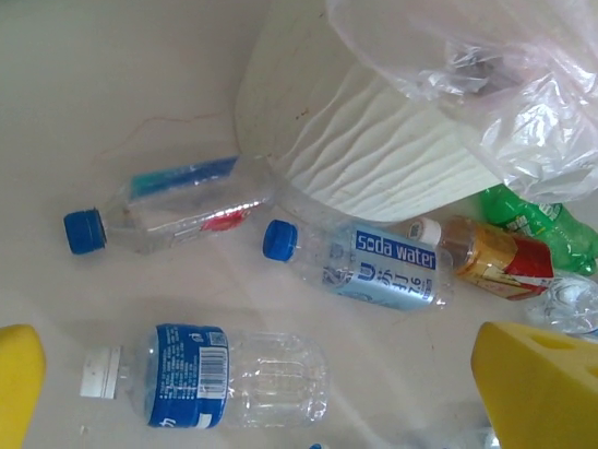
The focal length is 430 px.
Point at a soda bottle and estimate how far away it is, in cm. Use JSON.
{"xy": [380, 269], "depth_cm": 33.8}
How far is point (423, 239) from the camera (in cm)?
38.4
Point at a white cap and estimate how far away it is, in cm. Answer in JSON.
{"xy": [102, 373], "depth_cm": 26.1}
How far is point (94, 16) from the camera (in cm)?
41.3
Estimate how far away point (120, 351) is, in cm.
27.6
